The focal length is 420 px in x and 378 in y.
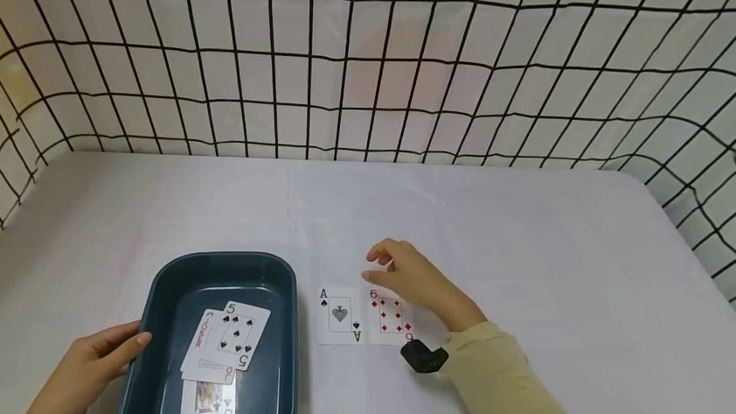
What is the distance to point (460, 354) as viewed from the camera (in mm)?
409

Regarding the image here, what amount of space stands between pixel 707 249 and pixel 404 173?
1.484 feet

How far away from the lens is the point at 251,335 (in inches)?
18.92

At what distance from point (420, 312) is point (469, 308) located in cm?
11.0

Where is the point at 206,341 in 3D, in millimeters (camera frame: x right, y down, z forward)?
(-188, 175, 467)

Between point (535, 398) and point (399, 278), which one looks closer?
point (535, 398)

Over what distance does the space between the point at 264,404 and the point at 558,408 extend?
0.278 meters

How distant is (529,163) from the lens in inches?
30.85

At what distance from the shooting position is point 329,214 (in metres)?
0.648

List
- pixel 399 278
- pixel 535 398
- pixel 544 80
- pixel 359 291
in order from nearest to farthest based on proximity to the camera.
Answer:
1. pixel 535 398
2. pixel 399 278
3. pixel 359 291
4. pixel 544 80

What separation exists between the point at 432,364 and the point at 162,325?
0.307 meters

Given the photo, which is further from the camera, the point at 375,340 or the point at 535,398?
the point at 375,340

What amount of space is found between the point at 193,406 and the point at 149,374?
6.1cm

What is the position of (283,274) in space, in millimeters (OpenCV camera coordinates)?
(-99, 88, 482)

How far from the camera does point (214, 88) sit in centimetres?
62.1

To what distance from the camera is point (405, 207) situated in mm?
676

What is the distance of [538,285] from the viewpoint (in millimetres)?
600

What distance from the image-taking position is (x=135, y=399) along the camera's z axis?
39.8cm

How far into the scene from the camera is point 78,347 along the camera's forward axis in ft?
1.186

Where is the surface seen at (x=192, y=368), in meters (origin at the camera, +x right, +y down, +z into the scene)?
(-0.195, 0.199, 0.439)

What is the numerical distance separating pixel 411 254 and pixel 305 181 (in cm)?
26.9

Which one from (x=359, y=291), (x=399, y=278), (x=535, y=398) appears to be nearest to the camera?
(x=535, y=398)
